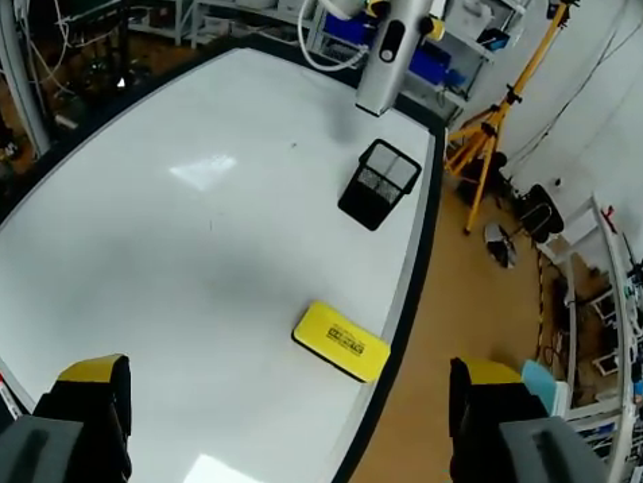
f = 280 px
distance camera to the spot at pixel [472, 109] (cm): 196.1
distance camera to the spot at pixel [340, 130] (cm): 54.0
distance camera to the spot at pixel [298, 190] (cm): 42.3
distance camera to the spot at pixel [184, 45] (cm): 203.8
distance camera to the spot at pixel [419, 451] (cm): 95.8
distance camera to the spot at pixel [69, 181] (cm): 30.7
distance from camera to the spot at pixel [196, 405] (cm): 23.8
